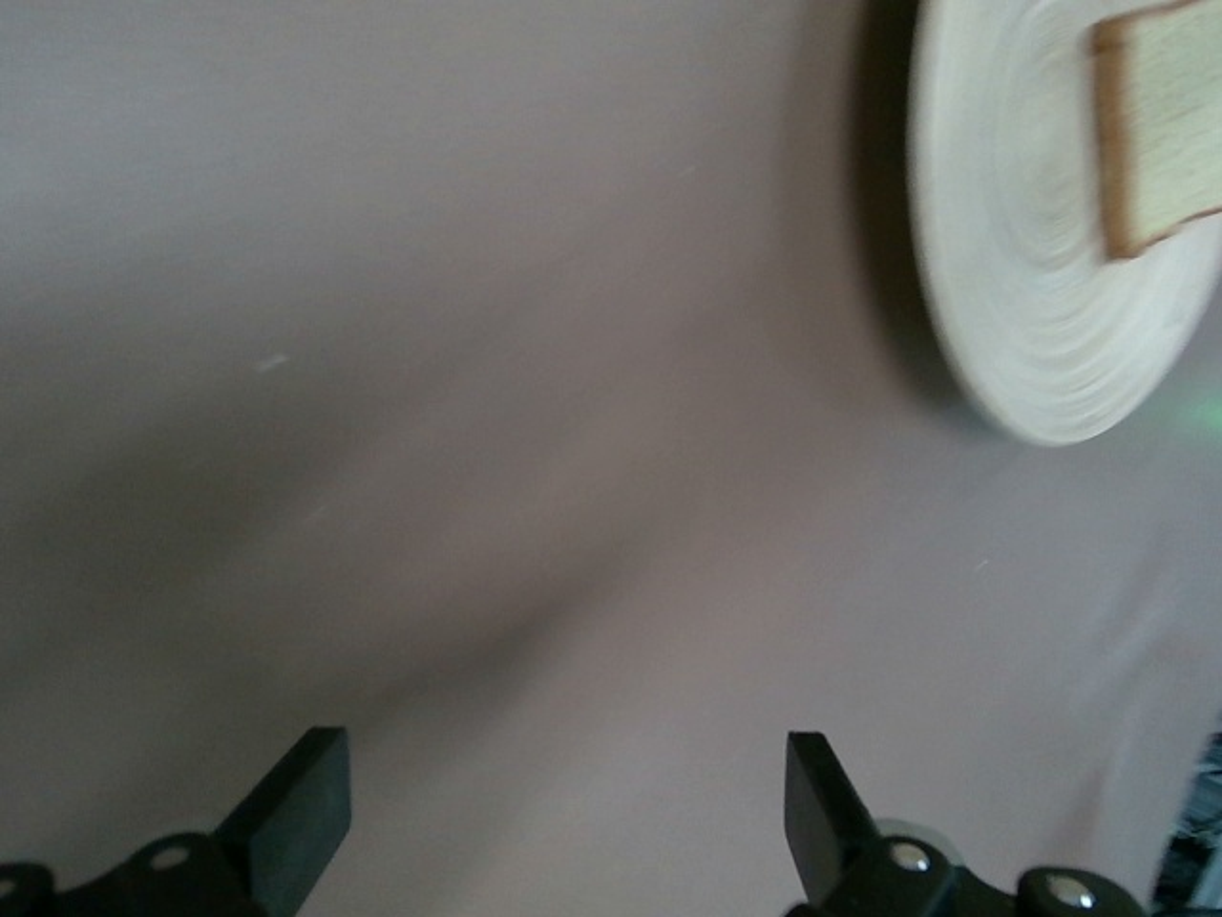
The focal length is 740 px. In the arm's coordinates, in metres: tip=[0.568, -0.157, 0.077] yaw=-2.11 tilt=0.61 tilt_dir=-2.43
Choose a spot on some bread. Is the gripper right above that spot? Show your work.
Bread: at (1159, 52)
Going straight down, the gripper lands at: (446, 619)
Error right in the picture ≈ 0.363 m
Error up in the picture ≈ 0.196 m
Picture right, in the arm's axes = (cos(yaw), sin(yaw)) = (cos(-2.11), sin(-2.11)) = (-0.513, -0.858)
Picture up, in the arm's axes = (-sin(yaw), cos(yaw)) = (0.858, -0.513)
Move = error right * picture right + error up * picture up = 0.363 * (-0.513, -0.858) + 0.196 * (0.858, -0.513) = (-0.018, -0.412) m
Target = tip + move = (0.568, -0.157) + (-0.018, -0.412) = (0.550, -0.569) m
Length of the move = sqrt((-0.018)^2 + (-0.412)^2) = 0.412 m
Lined up (within 0.02 m)? 0.412 >= 0.02, so no
